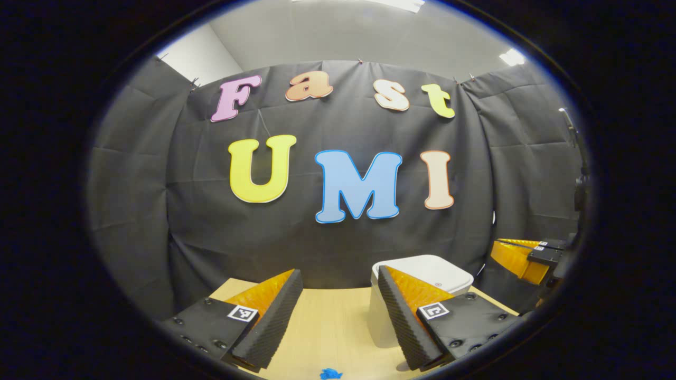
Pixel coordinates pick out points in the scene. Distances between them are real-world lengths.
Question: how far between the spot at (452,229) and the spot at (376,138)
Round it.
Answer: 70 cm

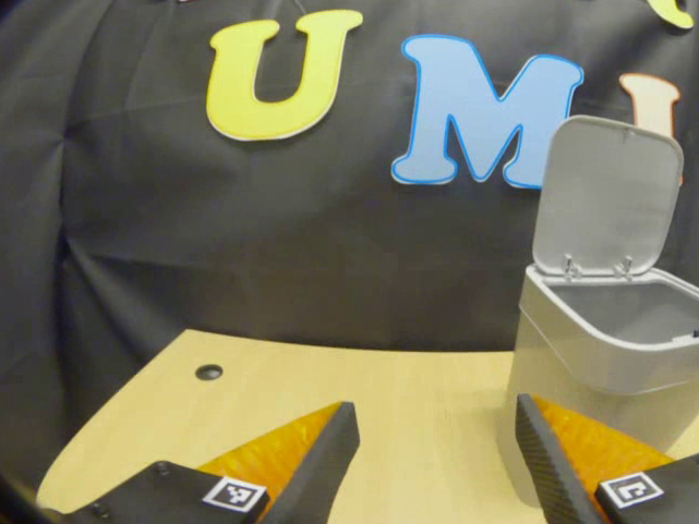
Question: how far between the spot at (411,267) and the spot at (280,385)
Round it.
Answer: 38 cm

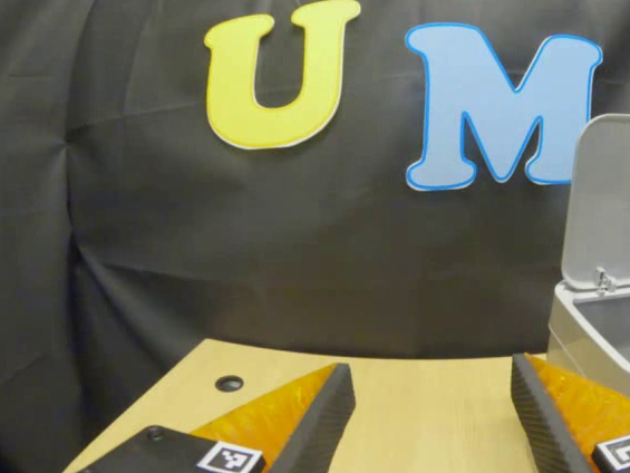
Question: how far between the spot at (522,222) and the spot at (452,337)
Round it.
Answer: 30 cm

